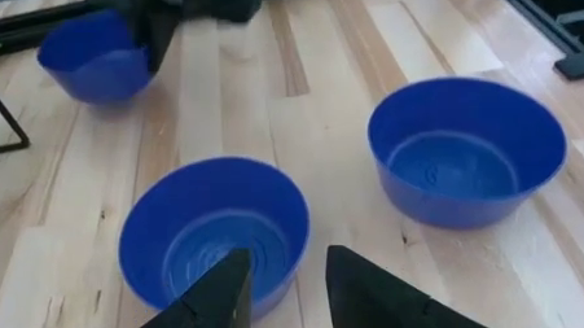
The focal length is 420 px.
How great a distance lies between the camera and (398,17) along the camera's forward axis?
1.683ft

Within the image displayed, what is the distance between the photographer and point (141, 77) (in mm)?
382

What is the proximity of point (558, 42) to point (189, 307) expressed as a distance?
1.599 ft

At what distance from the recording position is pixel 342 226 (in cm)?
31.2

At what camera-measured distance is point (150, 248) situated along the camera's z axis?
28.5 cm

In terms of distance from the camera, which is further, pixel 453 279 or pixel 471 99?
pixel 471 99

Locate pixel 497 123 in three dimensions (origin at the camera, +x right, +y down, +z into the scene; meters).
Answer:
(0.156, -0.030, 0.337)

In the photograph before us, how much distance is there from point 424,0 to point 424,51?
0.363 ft

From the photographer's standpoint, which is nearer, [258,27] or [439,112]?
[439,112]

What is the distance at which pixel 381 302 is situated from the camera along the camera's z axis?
2.91 inches

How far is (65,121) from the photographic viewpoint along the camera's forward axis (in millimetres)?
444

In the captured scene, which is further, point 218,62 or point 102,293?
point 218,62

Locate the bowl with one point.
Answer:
(100,58)

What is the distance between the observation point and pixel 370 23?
0.51 metres

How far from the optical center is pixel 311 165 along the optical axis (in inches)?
14.12

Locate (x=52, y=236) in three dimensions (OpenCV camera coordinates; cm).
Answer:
(-20.1, 6.0, 33.1)

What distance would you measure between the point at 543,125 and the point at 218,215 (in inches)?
9.40

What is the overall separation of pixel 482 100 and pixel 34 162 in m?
0.41
